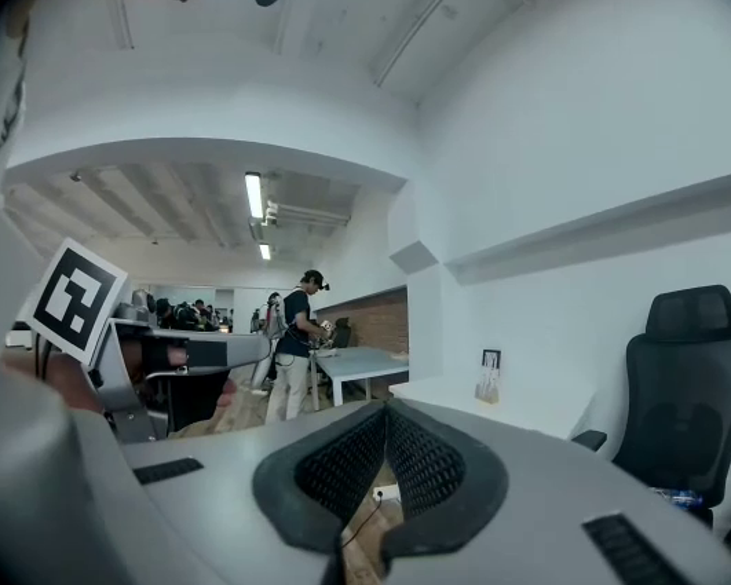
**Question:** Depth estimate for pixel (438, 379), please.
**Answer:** 1.08 meters

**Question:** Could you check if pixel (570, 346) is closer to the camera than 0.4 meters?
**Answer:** no

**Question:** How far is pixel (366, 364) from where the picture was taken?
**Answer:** 1.64 meters

